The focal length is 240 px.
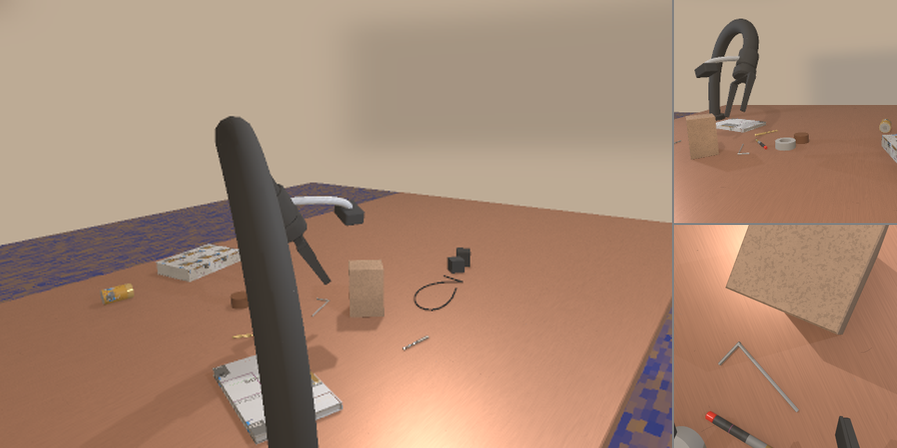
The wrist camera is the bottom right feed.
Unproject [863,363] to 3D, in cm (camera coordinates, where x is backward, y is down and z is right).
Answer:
(-18.9, 2.1, 6.2)

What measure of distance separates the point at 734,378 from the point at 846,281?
0.154 meters

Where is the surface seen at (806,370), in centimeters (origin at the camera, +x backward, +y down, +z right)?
(-20.1, 2.9, 1.8)

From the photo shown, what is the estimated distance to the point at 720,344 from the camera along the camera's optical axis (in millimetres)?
221

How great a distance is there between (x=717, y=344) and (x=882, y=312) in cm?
14.7

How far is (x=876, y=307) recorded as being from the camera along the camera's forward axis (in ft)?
0.610

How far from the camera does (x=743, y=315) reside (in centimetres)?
21.5

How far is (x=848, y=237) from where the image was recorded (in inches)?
3.78

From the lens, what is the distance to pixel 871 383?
187 millimetres

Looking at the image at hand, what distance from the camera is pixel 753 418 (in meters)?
0.213

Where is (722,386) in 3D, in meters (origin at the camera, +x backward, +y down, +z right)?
(-0.221, 0.047, -0.060)

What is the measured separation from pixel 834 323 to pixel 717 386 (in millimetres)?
160

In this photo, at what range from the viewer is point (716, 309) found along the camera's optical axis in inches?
8.74

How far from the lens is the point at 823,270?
0.324 ft

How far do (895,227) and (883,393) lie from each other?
0.422 feet

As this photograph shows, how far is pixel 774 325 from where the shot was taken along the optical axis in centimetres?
20.8
